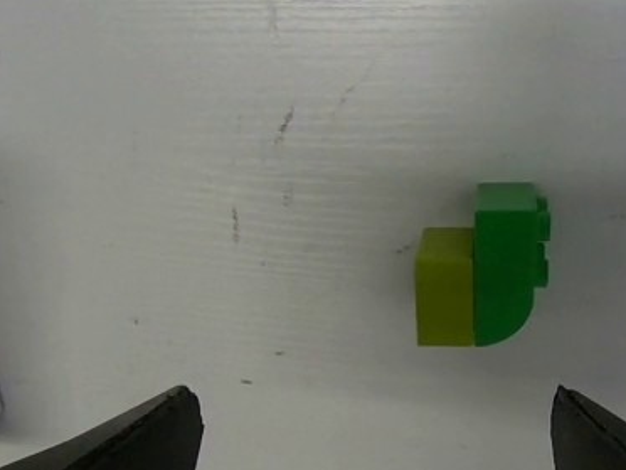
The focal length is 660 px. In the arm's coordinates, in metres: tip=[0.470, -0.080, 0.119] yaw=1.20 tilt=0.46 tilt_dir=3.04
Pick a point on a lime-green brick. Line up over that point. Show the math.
Lime-green brick: pixel (445, 251)
Going straight down, the gripper lands at: (414, 284)
Error right in the picture ~ 0.009 m
Error up in the picture ~ 0.010 m
Picture right, in the arm's axes = (cos(yaw), sin(yaw)) = (cos(1.20), sin(1.20)) = (0.362, 0.932)
Picture up, in the arm's axes = (-sin(yaw), cos(yaw)) = (-0.932, 0.362)
Move = error right * picture right + error up * picture up = 0.009 * (0.362, 0.932) + 0.010 * (-0.932, 0.362) = (-0.006, 0.012) m
Target = tip + move = (0.470, -0.080) + (-0.006, 0.012) = (0.464, -0.068) m
Length of the move = sqrt((-0.006)**2 + 0.012**2) = 0.013 m
Lined up already (within 0.02 m)? 0.013 < 0.02, so yes
